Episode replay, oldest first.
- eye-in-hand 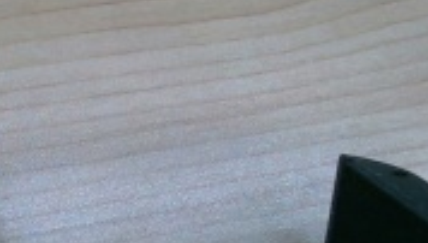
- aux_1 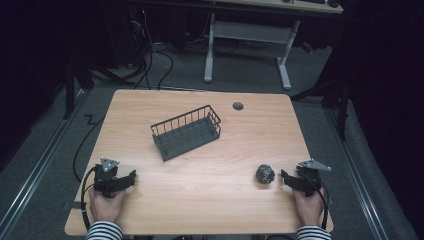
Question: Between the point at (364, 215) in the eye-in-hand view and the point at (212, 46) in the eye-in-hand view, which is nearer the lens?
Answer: point at (364, 215) in the eye-in-hand view

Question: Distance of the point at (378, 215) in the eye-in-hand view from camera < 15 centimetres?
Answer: yes

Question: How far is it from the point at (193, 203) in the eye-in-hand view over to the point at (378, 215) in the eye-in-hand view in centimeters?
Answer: 4.1

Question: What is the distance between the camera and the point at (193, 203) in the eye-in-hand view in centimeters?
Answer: 11.5

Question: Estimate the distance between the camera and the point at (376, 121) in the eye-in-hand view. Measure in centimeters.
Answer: 13.6

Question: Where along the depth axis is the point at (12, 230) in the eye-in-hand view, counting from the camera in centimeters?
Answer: 10.3

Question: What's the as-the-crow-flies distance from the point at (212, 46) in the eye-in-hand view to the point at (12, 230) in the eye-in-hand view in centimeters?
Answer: 6.9

